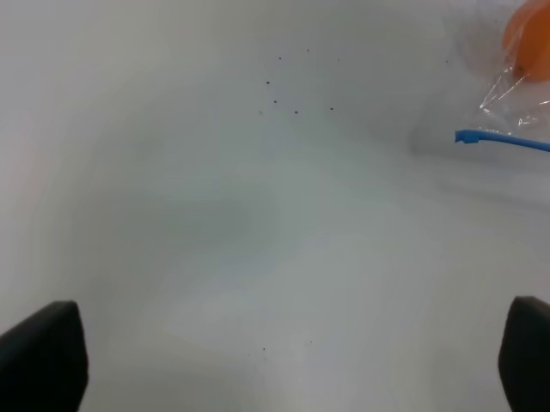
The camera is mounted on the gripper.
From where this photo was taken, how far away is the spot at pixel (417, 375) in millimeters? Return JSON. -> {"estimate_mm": 364}
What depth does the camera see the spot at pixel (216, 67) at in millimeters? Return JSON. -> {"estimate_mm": 452}
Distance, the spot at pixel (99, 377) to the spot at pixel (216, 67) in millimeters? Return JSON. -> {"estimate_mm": 263}
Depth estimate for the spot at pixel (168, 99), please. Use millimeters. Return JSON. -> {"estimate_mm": 442}
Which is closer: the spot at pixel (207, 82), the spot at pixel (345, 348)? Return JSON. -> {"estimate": "spot at pixel (345, 348)"}
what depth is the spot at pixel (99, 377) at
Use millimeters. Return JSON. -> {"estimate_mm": 365}
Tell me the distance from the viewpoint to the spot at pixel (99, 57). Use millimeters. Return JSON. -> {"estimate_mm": 454}
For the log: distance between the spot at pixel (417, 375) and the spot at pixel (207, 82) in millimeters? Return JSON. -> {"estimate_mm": 284}
